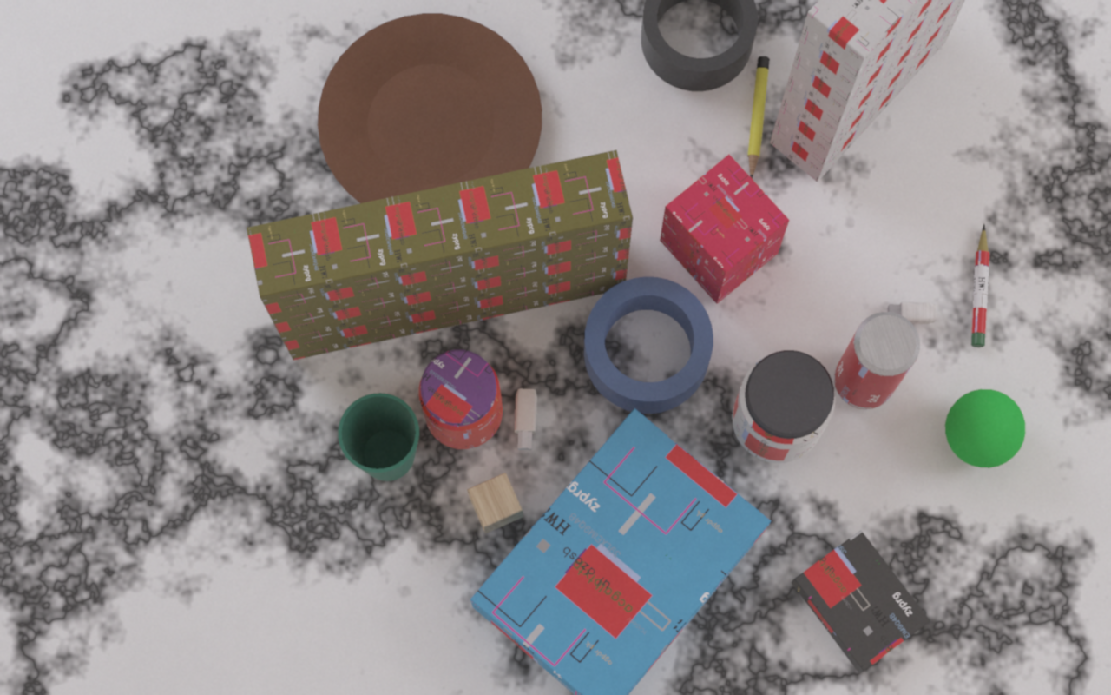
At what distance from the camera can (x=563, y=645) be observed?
65.56 inches

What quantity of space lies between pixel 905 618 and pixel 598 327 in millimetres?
351

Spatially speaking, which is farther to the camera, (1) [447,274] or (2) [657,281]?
(2) [657,281]

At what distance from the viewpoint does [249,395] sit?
5.819ft

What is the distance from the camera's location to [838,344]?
5.852 ft

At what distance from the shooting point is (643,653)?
1663mm

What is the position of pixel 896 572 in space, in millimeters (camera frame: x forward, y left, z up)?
(1735, -287, -190)

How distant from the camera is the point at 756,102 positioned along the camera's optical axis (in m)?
1.827

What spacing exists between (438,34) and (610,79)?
15.9 centimetres

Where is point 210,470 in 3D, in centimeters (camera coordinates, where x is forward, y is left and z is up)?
(175.8, 29.5, -10.5)

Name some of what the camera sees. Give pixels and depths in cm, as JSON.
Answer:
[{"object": "box", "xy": [444, 255], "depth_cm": 158.9}]

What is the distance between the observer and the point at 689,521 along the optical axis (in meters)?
1.689

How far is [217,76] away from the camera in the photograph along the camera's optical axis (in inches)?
72.65

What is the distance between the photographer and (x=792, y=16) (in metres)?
1.858

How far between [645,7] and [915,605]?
22.33 inches

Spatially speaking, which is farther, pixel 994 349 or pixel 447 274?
pixel 994 349

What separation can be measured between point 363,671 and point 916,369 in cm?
53.8
